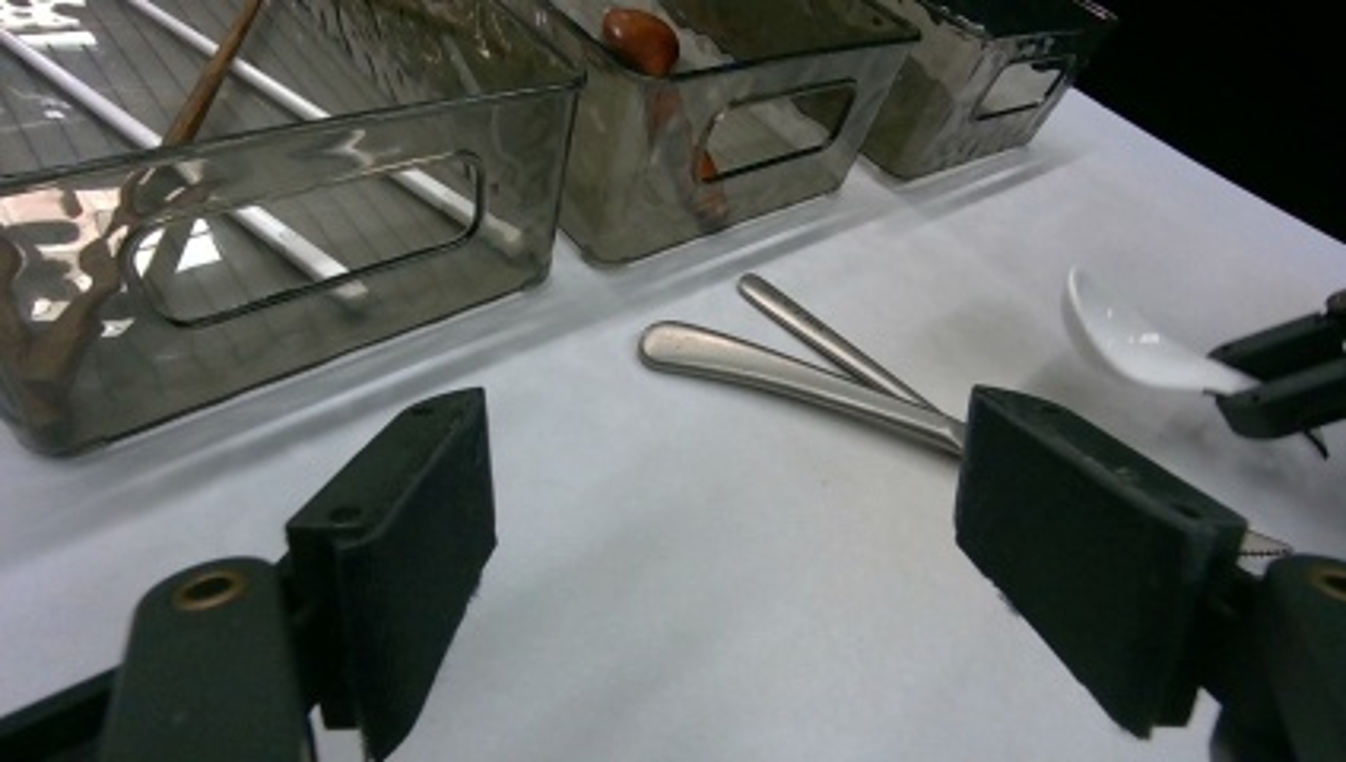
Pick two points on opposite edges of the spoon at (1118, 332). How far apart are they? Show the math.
True span ≈ 6.2 cm
Opposite edges: (1063, 296), (1212, 394)
Span in the image = √((1212 - 1063)² + (394 - 296)²) = 178 px
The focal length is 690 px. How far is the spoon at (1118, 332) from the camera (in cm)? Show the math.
Distance from the camera = focal length · true span / span in the image = 690 · 6.2 / 178 = 24.0 cm
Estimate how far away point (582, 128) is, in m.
0.23
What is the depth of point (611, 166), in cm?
22.5
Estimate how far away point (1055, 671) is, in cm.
19.5
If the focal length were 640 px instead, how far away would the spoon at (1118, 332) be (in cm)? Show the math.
Distance from the camera = focal length · true span / span in the image = 640 · 6.2 / 178 = 22.3 cm
